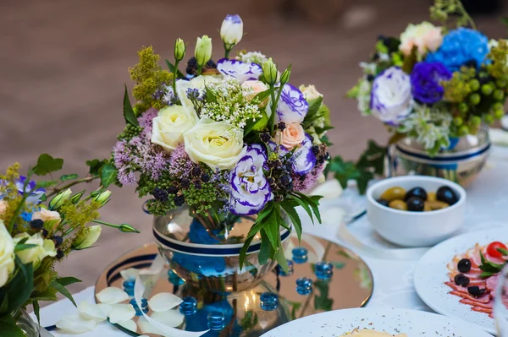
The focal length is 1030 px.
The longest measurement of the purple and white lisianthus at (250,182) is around seven centimetres.
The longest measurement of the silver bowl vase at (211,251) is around thirteen centimetres.
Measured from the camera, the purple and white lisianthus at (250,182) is one hundred one centimetres away.
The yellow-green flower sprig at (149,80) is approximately four centimetres in width.
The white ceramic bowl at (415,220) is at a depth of one hundred twenty-three centimetres.
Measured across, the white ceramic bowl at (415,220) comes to twelve centimetres.
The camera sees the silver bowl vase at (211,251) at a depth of one hundred nine centimetres.
